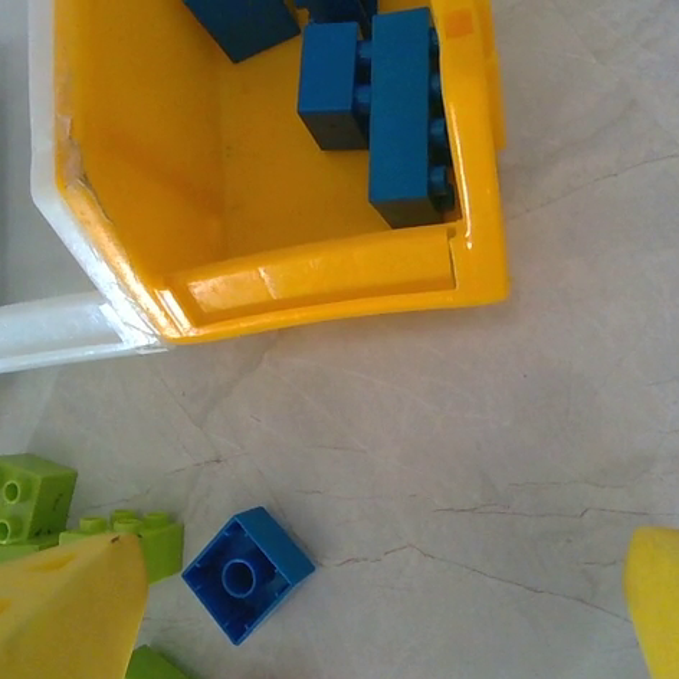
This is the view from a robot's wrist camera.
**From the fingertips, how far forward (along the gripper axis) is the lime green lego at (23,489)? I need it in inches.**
4.2 in

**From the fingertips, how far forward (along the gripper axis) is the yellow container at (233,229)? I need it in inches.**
6.2 in

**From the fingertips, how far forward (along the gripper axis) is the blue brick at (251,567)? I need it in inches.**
2.8 in

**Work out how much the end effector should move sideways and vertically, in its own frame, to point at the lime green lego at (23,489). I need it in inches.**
5.6 in to the left; 3.1 in down

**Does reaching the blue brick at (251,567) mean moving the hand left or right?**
Left

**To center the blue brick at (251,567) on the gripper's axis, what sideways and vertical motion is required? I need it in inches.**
1.7 in to the left; 3.1 in down

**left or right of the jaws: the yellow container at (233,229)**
Left

